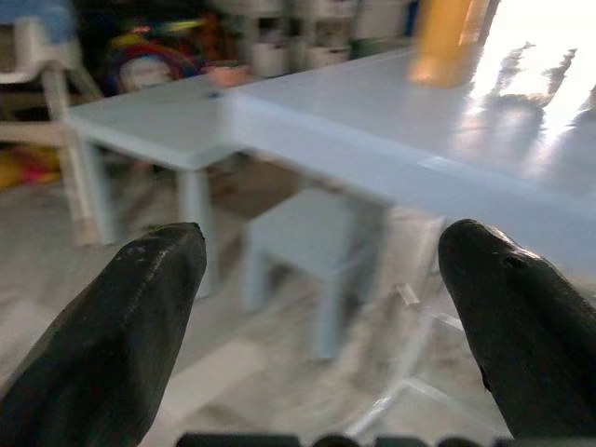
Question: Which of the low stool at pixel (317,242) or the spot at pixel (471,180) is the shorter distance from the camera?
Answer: the spot at pixel (471,180)

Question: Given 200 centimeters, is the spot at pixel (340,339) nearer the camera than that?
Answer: yes

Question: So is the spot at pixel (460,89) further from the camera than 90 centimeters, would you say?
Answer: no

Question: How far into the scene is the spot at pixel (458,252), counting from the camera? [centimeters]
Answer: 9 centimeters

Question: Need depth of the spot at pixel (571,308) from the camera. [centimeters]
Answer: 6 centimeters

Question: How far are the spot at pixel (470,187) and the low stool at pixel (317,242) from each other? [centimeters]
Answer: 67 centimeters

